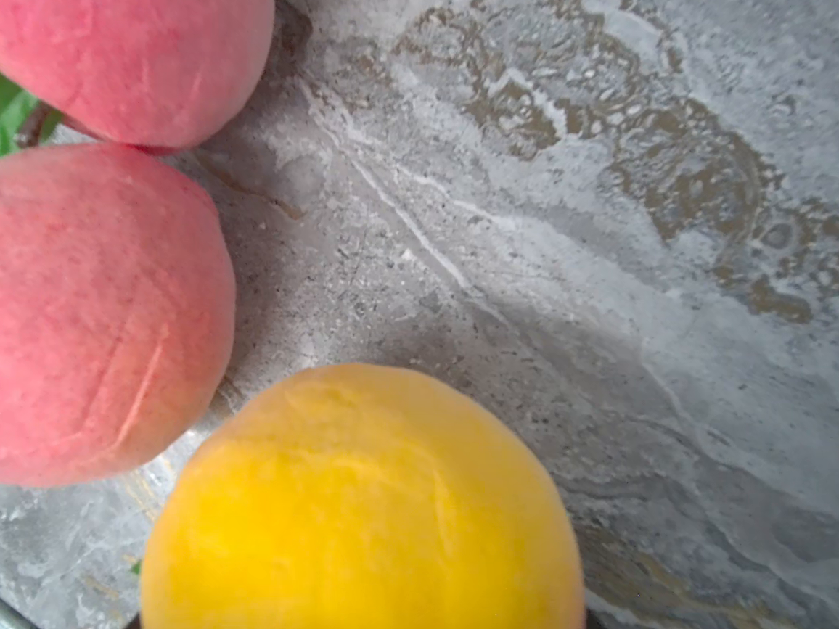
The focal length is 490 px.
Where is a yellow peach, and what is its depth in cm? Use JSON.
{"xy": [361, 569], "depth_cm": 6.6}
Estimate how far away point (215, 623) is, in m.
0.069
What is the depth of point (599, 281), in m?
0.122
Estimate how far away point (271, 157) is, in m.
0.145
